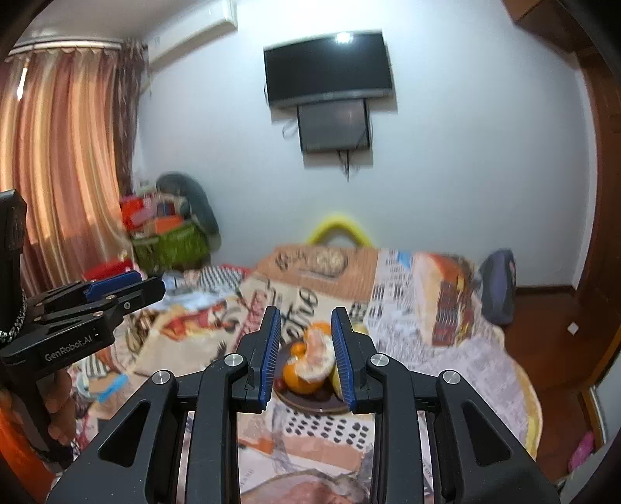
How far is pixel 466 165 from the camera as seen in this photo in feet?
3.554

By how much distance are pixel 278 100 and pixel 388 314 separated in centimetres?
128.2

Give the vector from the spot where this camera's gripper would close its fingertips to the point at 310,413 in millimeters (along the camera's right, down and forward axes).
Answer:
(10, 203, 181)

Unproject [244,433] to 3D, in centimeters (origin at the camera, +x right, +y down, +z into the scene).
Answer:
(-8.7, 25.9, 27.4)

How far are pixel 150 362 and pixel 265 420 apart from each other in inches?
11.52

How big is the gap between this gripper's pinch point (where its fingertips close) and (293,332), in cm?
39.9

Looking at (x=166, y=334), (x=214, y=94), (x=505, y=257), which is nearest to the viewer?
(x=166, y=334)

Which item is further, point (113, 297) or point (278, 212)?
point (278, 212)

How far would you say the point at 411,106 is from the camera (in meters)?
1.054

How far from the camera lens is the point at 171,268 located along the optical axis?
1.420 metres

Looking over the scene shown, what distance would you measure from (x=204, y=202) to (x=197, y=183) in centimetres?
15.1

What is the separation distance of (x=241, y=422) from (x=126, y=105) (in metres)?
2.288

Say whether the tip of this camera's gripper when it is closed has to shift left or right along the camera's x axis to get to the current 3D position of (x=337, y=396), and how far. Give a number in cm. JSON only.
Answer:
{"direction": "right", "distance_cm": 5.3}

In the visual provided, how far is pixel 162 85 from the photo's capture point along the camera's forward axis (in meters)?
1.360

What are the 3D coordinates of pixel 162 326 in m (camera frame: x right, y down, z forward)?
(-0.324, 0.160, 0.468)

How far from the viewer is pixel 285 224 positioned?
1.567 metres

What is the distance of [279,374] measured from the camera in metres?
0.375

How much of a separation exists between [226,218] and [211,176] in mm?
330

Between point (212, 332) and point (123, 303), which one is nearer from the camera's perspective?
point (123, 303)

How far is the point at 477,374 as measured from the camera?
304 millimetres

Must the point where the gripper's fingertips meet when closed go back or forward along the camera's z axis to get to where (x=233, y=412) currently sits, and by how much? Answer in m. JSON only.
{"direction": "back", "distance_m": 0.067}

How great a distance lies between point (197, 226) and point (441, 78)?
189.9 cm

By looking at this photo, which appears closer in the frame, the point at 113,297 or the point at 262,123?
the point at 113,297

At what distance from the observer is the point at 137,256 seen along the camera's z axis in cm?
146.4

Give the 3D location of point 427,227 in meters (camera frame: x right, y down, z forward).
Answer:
(0.748, -0.176, 1.309)

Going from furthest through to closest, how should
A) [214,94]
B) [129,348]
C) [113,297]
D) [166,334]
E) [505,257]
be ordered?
[214,94]
[505,257]
[129,348]
[166,334]
[113,297]

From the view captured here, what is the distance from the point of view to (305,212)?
149.6 centimetres
